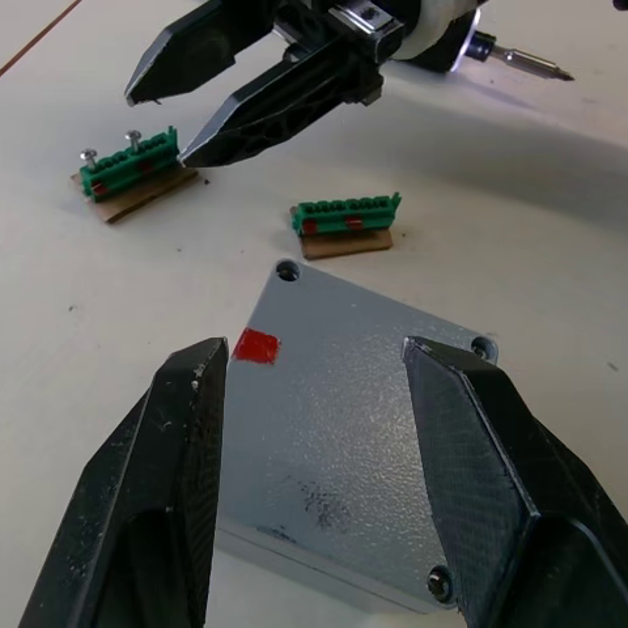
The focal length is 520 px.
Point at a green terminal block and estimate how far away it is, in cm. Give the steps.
Position in the image: (353, 215)
Opposite edges: (291, 221), (396, 210)
Size in the image = sqrt((396 - 291)^2 + (221 - 210)^2) = 106 px
True size: about 4.6 cm
Distance = focal length * true size / size in the image = 520 * 4.6 / 106 = 22.6 cm
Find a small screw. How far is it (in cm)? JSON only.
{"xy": [132, 136], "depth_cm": 22.5}
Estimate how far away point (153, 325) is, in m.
0.203
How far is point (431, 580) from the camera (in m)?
0.116
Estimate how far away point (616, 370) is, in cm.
22.0
